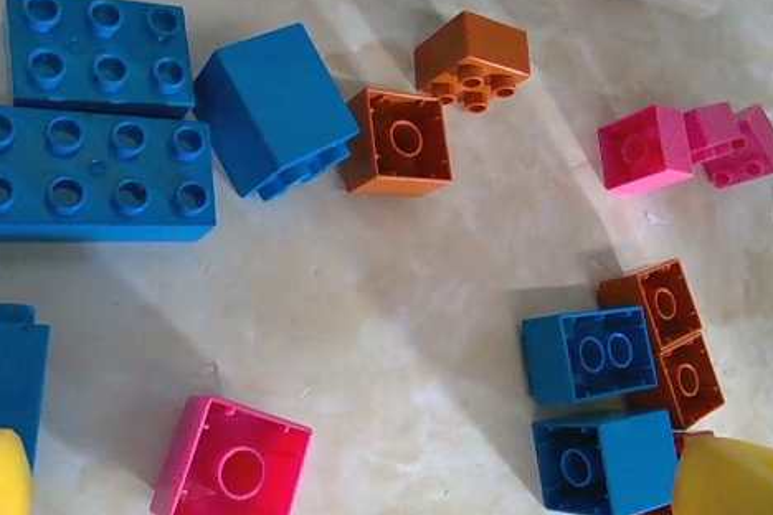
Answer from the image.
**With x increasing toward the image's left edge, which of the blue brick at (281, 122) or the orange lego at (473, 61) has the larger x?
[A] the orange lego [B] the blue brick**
B

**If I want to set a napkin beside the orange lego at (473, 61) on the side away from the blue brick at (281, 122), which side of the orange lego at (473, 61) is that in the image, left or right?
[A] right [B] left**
A

